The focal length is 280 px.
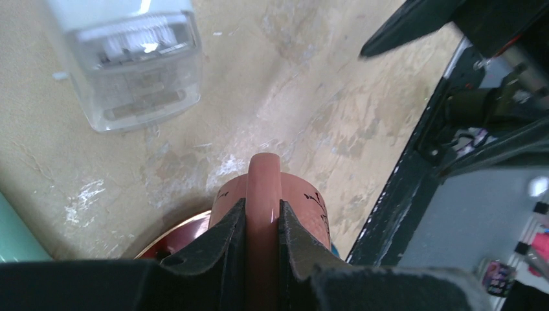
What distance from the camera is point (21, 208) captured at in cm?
23.0

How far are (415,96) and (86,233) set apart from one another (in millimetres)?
459

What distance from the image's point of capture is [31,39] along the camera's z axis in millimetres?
215

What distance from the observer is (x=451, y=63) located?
1.490 ft

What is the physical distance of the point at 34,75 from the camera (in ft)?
0.722

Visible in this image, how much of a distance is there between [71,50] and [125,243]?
0.800ft

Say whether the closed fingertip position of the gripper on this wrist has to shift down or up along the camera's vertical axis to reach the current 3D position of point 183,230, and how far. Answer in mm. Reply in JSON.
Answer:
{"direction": "down", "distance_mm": 48}

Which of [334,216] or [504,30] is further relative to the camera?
[334,216]

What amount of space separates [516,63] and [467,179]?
0.422 metres

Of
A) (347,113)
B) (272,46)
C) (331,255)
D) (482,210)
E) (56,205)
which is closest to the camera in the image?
(331,255)

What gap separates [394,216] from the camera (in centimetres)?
45.1

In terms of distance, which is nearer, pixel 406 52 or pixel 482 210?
pixel 406 52

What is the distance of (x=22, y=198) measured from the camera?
9.05 inches

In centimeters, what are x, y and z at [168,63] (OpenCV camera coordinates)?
(-4.0, -3.4, 10.0)

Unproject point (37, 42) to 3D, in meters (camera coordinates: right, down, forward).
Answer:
(-0.191, -0.091, 0.217)

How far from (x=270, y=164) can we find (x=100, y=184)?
20.3 centimetres

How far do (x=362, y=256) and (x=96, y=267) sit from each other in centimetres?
45.2

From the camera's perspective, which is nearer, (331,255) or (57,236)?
(331,255)

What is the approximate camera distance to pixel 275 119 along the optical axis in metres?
0.325

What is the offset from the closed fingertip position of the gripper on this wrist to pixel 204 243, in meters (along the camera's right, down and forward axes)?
(-0.015, 0.002, -0.062)

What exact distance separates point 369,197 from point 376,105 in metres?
0.138

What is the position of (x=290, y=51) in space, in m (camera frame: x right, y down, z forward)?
(0.013, -0.122, 0.319)

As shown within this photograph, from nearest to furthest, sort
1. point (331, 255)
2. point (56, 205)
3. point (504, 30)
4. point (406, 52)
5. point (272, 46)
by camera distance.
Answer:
point (331, 255) → point (504, 30) → point (56, 205) → point (272, 46) → point (406, 52)

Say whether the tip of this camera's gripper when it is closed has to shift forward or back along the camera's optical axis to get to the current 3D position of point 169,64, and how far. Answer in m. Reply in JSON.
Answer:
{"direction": "back", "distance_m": 0.046}

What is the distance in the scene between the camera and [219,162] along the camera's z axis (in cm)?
30.3

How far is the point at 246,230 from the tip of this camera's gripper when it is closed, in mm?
40

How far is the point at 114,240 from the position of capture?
268 millimetres
